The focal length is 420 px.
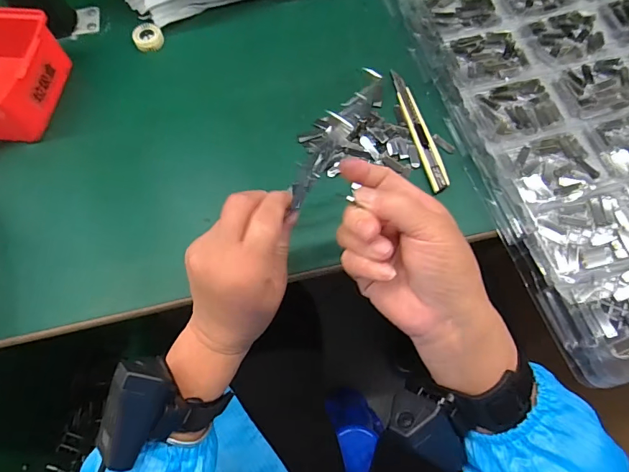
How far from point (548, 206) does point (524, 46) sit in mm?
193

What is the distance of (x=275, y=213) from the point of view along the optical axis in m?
0.28

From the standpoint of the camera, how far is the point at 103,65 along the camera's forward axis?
19.45 inches

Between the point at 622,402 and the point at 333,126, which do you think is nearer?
the point at 333,126

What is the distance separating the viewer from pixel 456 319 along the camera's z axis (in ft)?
0.88

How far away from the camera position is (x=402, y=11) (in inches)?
19.03

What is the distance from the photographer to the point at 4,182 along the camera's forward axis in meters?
0.42

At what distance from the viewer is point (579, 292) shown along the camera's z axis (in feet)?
1.18

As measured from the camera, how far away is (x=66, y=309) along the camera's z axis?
379 mm

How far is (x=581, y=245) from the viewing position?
37.8cm

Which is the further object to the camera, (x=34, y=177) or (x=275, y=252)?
(x=34, y=177)

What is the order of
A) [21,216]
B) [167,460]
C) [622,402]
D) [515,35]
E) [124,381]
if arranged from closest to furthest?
[124,381]
[167,460]
[21,216]
[515,35]
[622,402]

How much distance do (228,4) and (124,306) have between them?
374 millimetres

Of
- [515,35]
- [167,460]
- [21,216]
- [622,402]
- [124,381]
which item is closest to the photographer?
[124,381]

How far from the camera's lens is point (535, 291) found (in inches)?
14.74

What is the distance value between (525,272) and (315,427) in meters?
0.39

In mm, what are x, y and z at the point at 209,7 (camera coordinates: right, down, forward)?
(-126, -275, 509)

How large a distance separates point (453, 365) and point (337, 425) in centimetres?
39.1

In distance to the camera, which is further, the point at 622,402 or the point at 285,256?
the point at 622,402

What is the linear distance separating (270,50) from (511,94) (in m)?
0.27

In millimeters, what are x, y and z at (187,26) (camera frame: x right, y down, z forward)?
(-152, -249, 503)

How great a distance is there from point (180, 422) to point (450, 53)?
1.431 feet

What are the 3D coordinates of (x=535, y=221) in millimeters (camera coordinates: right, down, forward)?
(200, -13, 381)
